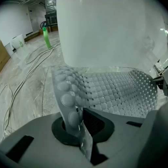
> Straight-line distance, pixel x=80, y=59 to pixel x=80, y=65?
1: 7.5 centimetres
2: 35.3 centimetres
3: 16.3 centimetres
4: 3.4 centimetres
4
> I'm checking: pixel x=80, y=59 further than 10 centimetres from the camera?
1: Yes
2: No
1
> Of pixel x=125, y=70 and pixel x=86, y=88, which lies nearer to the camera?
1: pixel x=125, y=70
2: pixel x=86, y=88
2
